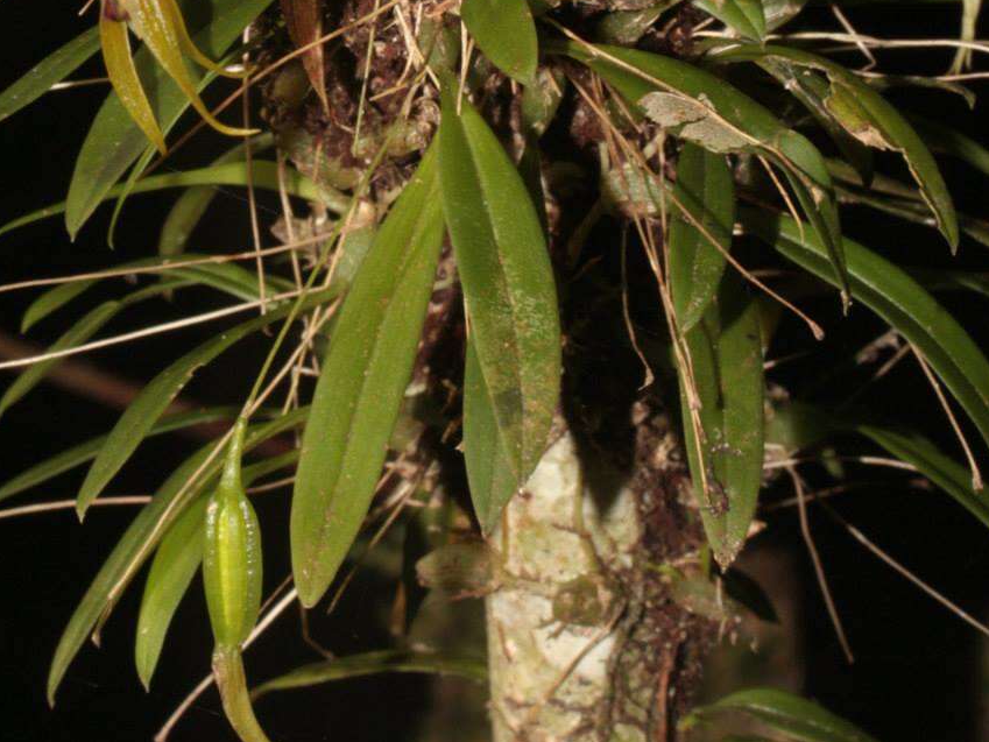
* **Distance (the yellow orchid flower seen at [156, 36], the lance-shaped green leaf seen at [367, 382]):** 5.3 cm
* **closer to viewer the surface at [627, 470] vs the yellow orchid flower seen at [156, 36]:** the yellow orchid flower seen at [156, 36]
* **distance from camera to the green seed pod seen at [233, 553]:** 35.6 cm
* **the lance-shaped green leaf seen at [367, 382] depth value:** 35.2 cm
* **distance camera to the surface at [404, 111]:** 38.8 cm
